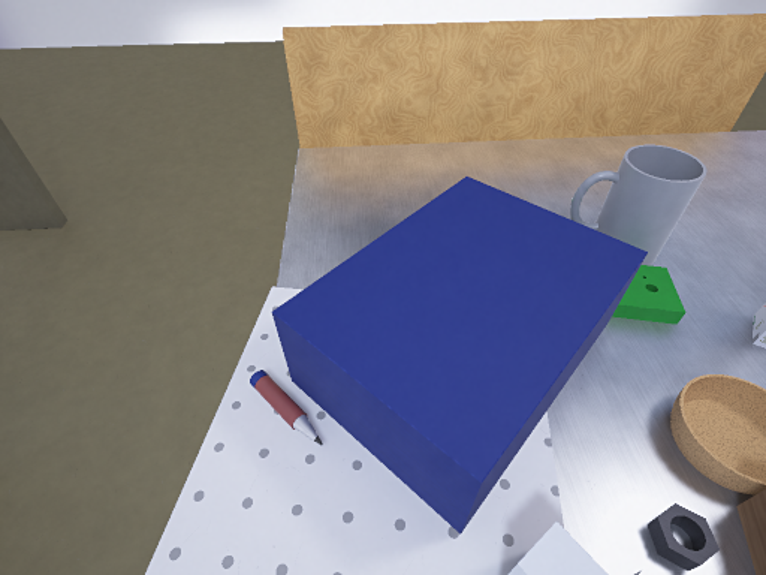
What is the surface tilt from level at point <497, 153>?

0°

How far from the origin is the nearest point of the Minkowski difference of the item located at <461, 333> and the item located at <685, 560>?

93 millimeters

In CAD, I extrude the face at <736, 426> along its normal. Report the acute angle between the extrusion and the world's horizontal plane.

90°

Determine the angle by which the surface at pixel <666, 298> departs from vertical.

90°

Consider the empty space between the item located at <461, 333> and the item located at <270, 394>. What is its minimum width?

13 millimeters

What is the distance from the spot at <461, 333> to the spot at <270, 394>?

171 millimeters

